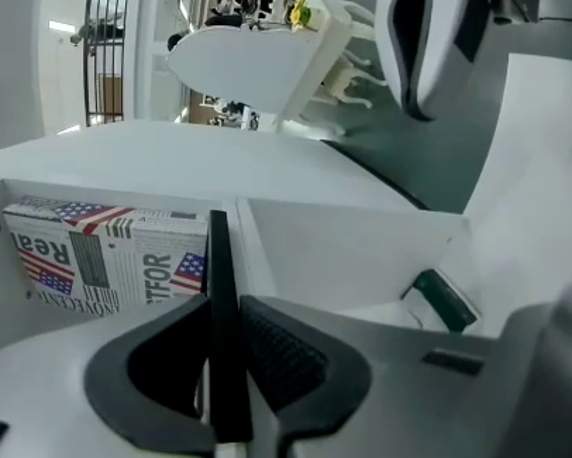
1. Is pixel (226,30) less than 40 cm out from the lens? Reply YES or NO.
NO
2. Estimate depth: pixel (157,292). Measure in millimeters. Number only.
222
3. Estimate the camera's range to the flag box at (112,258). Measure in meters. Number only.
0.178
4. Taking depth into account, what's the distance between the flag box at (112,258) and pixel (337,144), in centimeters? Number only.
231.5
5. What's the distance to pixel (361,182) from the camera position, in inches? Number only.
51.8
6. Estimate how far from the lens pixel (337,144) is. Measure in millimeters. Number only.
2174
